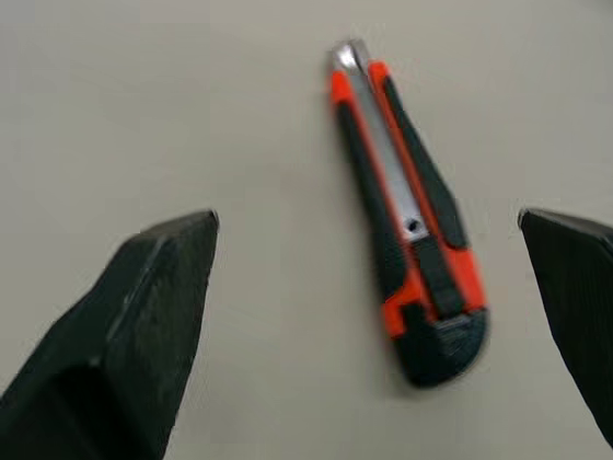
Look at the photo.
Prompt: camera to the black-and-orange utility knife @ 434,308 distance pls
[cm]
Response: 15.4 centimeters.

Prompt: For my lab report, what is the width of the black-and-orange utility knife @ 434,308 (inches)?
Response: 1.3 inches.

